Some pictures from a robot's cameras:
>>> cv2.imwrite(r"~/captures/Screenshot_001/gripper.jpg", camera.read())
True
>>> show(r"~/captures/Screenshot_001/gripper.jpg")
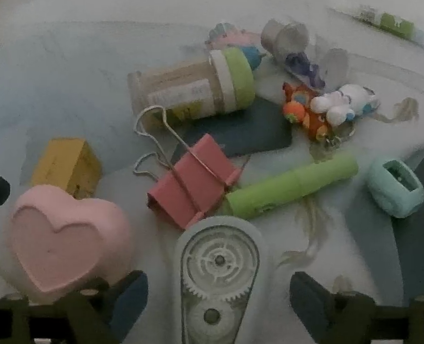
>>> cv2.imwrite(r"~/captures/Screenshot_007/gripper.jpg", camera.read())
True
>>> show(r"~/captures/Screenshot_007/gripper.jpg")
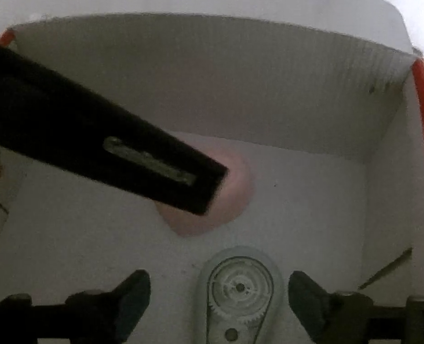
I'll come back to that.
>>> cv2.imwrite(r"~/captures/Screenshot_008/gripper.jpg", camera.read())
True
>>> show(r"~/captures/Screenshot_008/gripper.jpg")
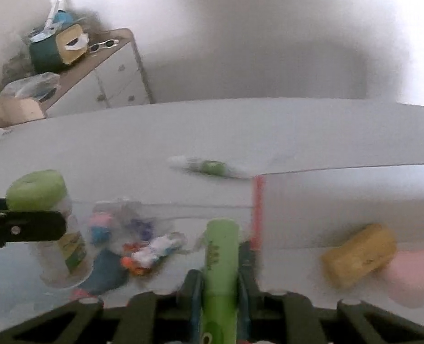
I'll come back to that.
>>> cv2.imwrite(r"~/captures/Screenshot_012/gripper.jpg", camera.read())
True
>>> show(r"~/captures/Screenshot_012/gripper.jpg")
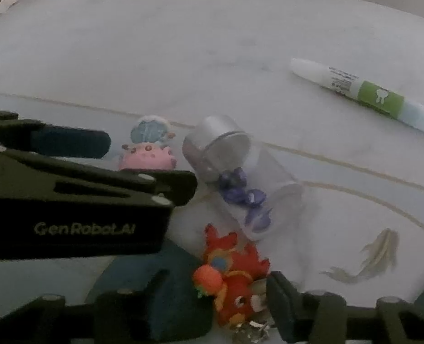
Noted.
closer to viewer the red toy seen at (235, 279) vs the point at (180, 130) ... The red toy seen at (235, 279).
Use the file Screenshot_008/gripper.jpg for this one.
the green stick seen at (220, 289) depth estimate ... 11.8 cm.
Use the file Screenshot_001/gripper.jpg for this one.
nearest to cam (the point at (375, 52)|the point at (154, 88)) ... The point at (154, 88).
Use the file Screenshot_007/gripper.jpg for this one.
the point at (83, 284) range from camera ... 21.1 cm.
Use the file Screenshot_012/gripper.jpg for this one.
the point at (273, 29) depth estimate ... 30.4 cm.
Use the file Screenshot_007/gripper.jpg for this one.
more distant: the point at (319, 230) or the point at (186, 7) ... The point at (186, 7).
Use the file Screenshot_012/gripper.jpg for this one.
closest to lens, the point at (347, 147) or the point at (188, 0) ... The point at (347, 147).
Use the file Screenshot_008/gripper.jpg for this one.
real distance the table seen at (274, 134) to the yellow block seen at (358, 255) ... 26.6 cm.
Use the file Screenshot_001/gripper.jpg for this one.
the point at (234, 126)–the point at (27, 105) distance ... 19.7 cm.
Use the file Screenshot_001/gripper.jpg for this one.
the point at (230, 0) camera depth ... 34.6 cm.
